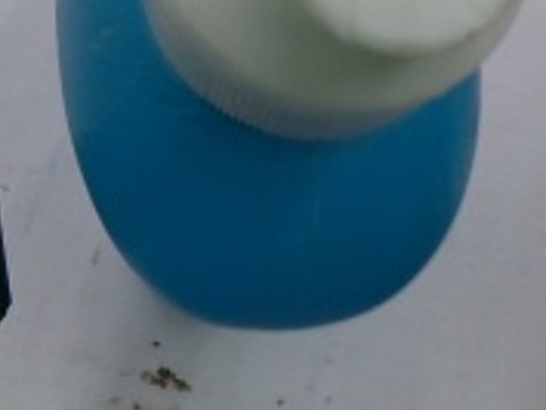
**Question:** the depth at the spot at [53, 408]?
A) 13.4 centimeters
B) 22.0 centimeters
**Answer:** B) 22.0 centimeters

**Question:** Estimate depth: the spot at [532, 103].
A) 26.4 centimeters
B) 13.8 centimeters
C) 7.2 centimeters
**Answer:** A) 26.4 centimeters

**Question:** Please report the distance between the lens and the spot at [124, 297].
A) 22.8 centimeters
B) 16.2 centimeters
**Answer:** A) 22.8 centimeters

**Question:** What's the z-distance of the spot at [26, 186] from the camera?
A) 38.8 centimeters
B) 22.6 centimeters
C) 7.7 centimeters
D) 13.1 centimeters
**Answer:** B) 22.6 centimeters

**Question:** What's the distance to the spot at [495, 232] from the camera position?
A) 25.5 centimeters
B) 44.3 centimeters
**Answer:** A) 25.5 centimeters

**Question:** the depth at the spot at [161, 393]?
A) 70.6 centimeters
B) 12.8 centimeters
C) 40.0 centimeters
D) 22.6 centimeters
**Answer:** D) 22.6 centimeters

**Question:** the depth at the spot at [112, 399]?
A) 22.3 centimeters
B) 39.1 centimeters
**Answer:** A) 22.3 centimeters

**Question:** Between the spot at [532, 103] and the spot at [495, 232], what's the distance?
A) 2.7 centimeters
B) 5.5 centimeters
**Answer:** B) 5.5 centimeters

